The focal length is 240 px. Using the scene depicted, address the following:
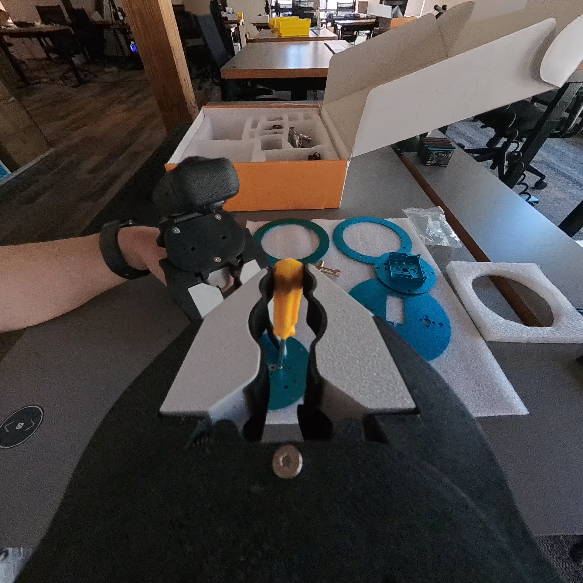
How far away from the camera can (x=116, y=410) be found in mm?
64

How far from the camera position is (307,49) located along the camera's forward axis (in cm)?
155.9

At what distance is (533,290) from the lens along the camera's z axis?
1.044ft

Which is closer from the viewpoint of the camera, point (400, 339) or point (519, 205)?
point (400, 339)

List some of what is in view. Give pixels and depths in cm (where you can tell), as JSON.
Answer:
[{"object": "square bracket", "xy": [405, 270], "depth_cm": 33.6}, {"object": "open orange cardboard box", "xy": [283, 186], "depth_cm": 41.3}, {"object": "crumpled clear bag", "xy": [432, 227]}, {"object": "smooth grey tabletop", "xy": [390, 189], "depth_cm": 49.9}, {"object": "screwdriver", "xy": [286, 303], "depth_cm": 14.7}]

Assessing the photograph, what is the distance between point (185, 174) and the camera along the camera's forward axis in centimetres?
14.4

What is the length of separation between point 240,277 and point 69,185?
2.704 metres

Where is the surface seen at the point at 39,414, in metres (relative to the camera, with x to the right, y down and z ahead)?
(-0.231, 0.113, 0.224)

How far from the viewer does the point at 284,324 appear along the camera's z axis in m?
0.162

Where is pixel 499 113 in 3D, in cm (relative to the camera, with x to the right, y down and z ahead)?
(125.1, -107.0, 147.0)

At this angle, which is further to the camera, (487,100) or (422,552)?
(487,100)

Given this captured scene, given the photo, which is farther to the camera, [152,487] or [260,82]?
[260,82]

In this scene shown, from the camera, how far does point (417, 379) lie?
0.071 metres

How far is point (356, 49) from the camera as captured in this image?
20.74 inches

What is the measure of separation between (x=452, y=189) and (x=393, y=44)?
34.0cm

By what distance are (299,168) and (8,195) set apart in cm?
282.7

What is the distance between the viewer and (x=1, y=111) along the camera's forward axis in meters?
2.085

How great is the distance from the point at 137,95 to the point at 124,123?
1.504 meters
